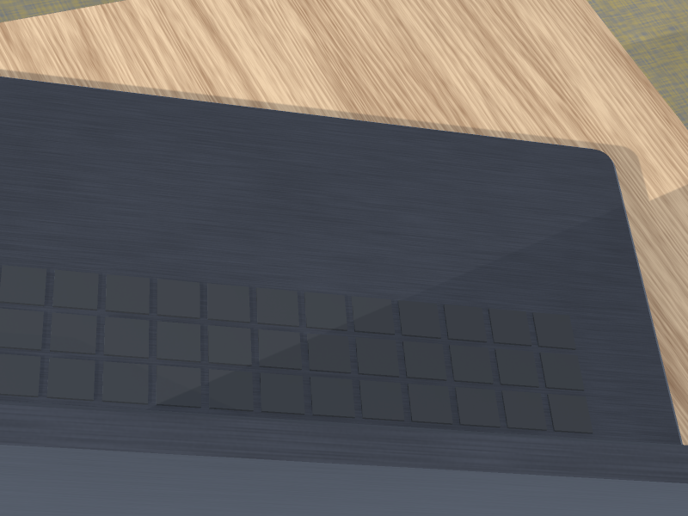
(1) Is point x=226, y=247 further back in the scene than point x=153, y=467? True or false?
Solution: true
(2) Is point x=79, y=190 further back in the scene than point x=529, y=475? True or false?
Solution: true
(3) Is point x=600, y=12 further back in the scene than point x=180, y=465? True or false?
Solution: true
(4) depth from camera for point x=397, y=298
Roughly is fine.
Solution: Close to 54 centimetres.
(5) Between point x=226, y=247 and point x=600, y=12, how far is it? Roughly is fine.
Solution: Approximately 168 centimetres.
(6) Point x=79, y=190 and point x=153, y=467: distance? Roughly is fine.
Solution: Roughly 29 centimetres.
